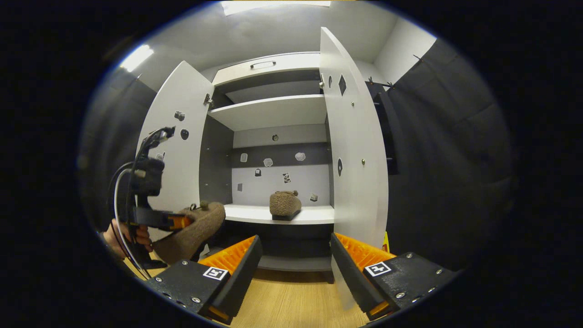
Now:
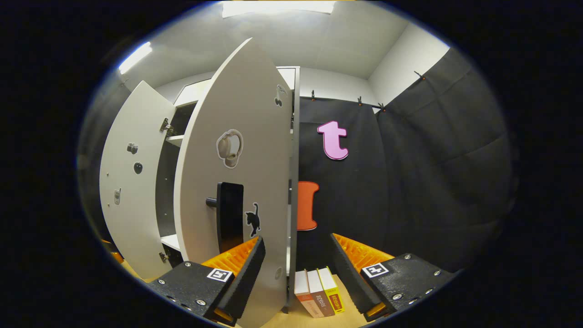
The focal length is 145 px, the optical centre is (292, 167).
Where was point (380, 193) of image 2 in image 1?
[401, 158]
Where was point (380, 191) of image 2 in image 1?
[400, 156]
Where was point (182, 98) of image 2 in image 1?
[218, 79]
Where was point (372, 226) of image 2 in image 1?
[398, 189]
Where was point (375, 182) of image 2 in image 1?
[395, 148]
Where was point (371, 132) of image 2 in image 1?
[385, 106]
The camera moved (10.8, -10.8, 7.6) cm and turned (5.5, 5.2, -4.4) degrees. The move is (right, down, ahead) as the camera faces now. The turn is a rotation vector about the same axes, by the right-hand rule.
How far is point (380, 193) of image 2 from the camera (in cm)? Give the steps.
In image 1: (401, 158)
Lens distortion: too large to triangulate
Estimated depth ~ 68.8 cm
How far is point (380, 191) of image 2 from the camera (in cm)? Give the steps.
In image 1: (400, 156)
Lens distortion: too large to triangulate
Estimated depth ~ 69.2 cm
